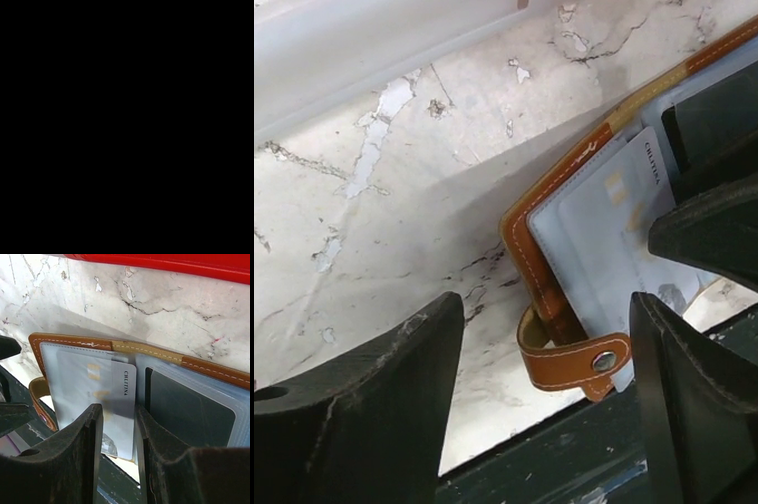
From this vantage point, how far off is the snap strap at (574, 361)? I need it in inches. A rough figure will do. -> approx. 7 in
